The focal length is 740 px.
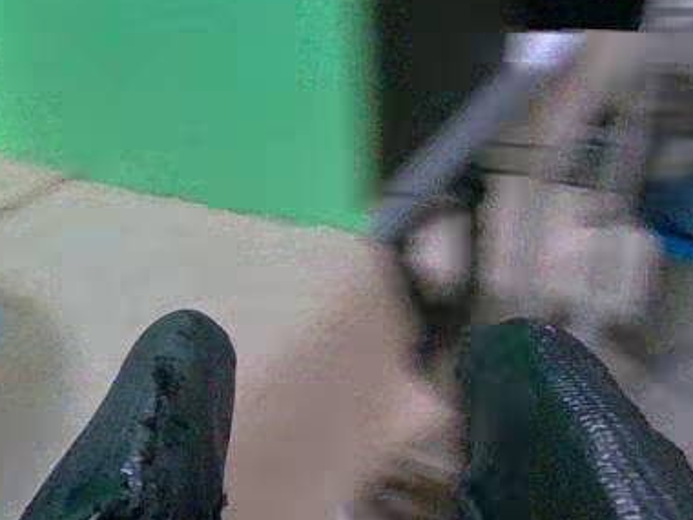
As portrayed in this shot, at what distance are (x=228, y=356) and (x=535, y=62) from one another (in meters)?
0.507

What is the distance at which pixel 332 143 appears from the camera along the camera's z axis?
32.3 centimetres

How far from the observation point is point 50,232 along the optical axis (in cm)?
37.2

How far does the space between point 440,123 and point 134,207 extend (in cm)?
17.4

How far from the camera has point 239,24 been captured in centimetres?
31.9

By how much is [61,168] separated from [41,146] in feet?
0.059

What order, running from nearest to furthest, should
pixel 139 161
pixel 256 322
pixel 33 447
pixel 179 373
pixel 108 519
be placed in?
pixel 108 519, pixel 179 373, pixel 33 447, pixel 256 322, pixel 139 161

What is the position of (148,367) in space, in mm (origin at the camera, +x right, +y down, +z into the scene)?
(-22, 12, 81)

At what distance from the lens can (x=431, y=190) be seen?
393 mm

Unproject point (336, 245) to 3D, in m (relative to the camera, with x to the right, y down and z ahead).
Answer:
(-0.005, -0.006, 0.336)

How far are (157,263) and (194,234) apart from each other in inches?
1.12

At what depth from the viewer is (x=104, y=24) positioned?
1.187 ft

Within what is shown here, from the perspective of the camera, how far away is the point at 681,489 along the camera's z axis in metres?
0.063

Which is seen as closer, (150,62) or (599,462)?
(599,462)

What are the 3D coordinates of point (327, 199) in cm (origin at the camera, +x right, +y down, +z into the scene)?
(-0.9, -2.7, 34.0)

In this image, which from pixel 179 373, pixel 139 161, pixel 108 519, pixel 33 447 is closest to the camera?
pixel 108 519

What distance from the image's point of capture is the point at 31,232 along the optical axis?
37.4cm

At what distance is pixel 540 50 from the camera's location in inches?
22.74

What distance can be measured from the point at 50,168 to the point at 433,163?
230mm

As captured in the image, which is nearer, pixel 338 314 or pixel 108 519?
pixel 108 519

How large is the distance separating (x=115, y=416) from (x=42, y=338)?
238 millimetres

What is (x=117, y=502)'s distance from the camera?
62 mm

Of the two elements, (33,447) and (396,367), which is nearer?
(33,447)
